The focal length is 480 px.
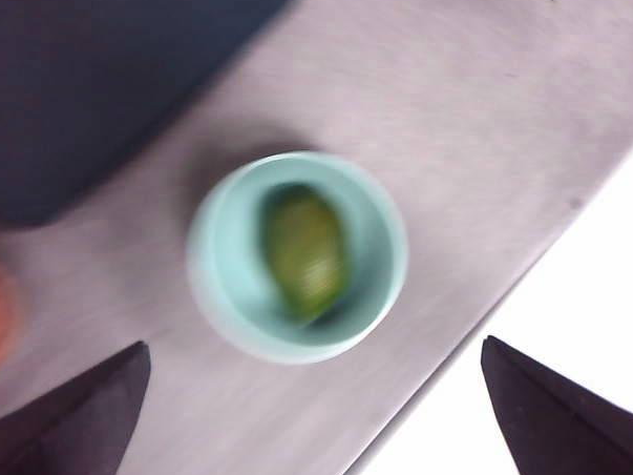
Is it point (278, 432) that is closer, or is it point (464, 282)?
point (278, 432)

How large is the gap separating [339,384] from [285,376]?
38 millimetres

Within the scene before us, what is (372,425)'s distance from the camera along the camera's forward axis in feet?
1.077

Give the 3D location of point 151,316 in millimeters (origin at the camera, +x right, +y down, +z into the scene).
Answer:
(-109, 52, 315)

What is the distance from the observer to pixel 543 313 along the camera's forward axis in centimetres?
35.4

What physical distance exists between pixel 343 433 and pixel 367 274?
0.366 ft

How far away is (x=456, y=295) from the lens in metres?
0.344

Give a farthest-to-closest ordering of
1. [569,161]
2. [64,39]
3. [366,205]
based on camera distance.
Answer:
[569,161]
[64,39]
[366,205]

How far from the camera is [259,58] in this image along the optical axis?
0.340m

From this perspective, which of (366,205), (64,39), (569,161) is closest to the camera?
(366,205)

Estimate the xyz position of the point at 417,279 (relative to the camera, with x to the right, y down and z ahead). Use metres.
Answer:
(0.072, 0.030, 0.342)

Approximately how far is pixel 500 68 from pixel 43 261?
1.152 feet

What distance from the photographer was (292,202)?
0.297m

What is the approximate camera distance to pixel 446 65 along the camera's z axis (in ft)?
1.176

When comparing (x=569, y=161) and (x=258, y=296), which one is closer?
(x=258, y=296)

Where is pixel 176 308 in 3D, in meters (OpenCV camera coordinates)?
(-0.093, 0.047, 0.318)

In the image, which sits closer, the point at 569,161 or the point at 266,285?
the point at 266,285

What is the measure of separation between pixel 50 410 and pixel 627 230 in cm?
40.4

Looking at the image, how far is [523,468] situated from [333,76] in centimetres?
29.7

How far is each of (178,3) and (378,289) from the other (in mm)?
237

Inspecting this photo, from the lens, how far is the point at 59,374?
1.002 feet

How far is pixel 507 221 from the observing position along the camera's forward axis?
0.354m

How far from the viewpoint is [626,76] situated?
37.9 cm
